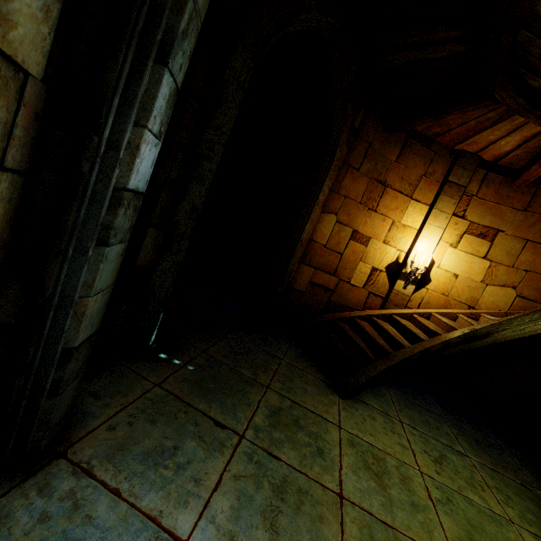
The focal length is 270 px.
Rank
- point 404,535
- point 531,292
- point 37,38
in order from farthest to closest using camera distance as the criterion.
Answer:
point 531,292 → point 404,535 → point 37,38

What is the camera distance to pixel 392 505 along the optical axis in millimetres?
2814

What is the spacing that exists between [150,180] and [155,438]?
2.50 m

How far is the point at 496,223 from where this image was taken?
6.53 m

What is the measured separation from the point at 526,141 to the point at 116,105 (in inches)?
287

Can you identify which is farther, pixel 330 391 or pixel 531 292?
pixel 531 292

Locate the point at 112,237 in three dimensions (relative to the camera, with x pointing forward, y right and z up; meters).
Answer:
(1.68, -0.98, 0.21)

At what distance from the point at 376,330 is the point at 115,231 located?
6054 mm

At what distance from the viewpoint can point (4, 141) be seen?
111 centimetres

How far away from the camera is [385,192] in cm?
673

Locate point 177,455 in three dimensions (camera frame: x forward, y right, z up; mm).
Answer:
(2391, -818, -1632)

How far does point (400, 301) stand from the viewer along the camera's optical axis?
7.02 metres

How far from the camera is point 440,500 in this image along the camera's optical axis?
3188 mm

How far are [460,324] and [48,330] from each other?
7.10m

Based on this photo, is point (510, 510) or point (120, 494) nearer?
point (120, 494)

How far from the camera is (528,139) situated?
527 centimetres

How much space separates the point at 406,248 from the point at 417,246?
0.25 meters

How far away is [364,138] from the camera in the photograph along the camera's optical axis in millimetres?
6195

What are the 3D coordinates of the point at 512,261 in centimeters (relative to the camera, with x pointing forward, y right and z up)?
(636, 569, 21)

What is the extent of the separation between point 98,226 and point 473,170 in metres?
7.97

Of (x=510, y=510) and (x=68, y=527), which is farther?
(x=510, y=510)

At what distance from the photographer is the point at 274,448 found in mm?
2912

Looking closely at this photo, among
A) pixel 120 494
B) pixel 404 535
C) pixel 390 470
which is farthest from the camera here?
pixel 390 470
